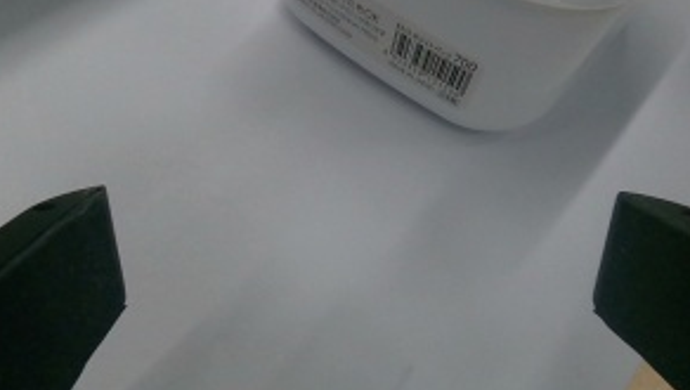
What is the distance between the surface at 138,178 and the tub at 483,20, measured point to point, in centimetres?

~10.5 centimeters

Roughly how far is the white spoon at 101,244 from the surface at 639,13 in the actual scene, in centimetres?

white spoon not found

